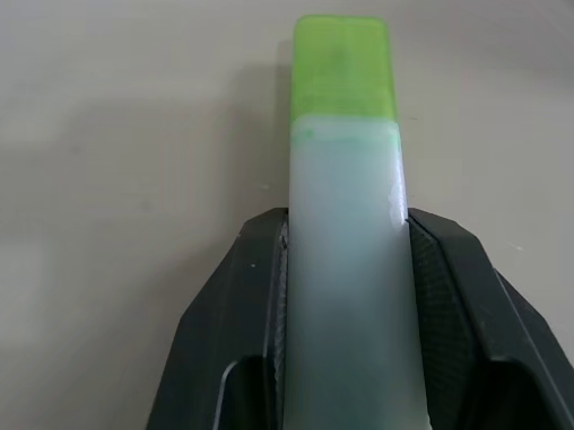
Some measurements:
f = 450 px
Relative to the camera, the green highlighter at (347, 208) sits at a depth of 8.6 cm.
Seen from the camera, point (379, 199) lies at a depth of 8.7 cm.
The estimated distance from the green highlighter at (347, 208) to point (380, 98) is 2.7 cm.
